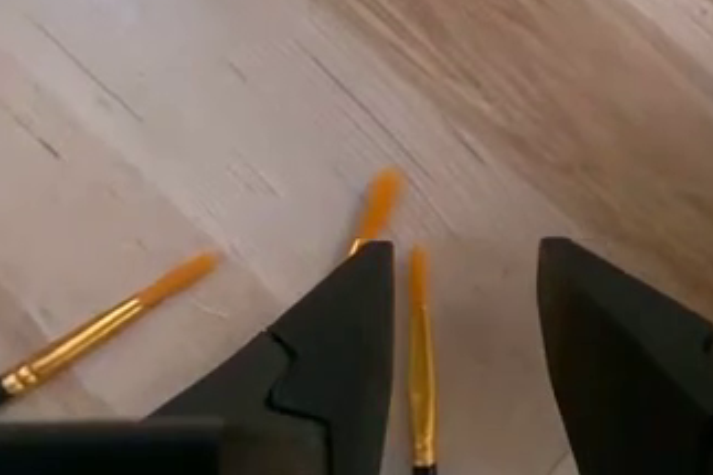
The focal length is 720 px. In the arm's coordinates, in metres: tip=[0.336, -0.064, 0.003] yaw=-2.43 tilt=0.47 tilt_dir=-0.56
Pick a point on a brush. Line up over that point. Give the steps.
Brush: at (418, 352)
Where the gripper would land: (483, 255)
Gap right in the image: about -0.010 m
Gap up in the image: about -0.016 m
Image right, in the arm's axes = (cos(yaw), sin(yaw)) = (cos(-2.43), sin(-2.43)) = (-0.757, -0.653)
Image up, in the arm's axes = (-sin(yaw), cos(yaw)) = (0.653, -0.757)
Move = gap right * image right + gap up * image up = -0.010 * (-0.757, -0.653) + (-0.016) * (0.653, -0.757) = (-0.003, 0.019) m
Target = tip + move = (0.336, -0.064) + (-0.003, 0.019) = (0.333, -0.045) m
Length of the move = sqrt((-0.003)^2 + 0.019^2) = 0.019 m
Lined up to begin with (within 0.02 m)? 0.019 < 0.02, so yes
